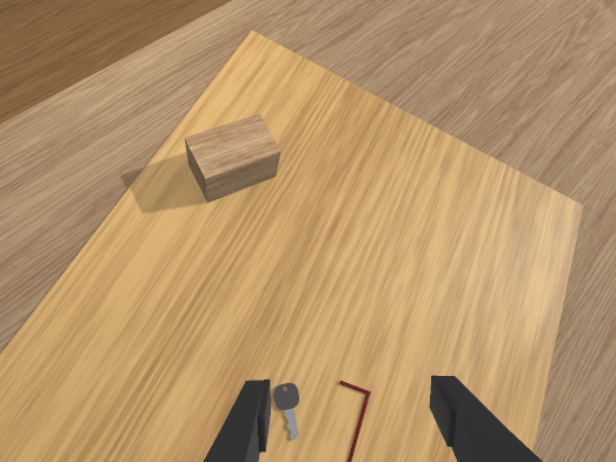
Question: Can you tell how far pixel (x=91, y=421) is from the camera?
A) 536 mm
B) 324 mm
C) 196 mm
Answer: B

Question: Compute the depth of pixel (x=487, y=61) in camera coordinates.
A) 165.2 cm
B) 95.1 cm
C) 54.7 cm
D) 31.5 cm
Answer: C

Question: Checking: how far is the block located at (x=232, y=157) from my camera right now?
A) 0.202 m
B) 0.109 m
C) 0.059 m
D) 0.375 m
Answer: D

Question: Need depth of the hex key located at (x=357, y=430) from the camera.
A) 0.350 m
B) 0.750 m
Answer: A

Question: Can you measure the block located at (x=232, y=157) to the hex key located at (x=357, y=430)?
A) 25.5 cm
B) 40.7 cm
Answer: A

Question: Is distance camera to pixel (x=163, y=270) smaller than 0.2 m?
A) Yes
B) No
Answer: B

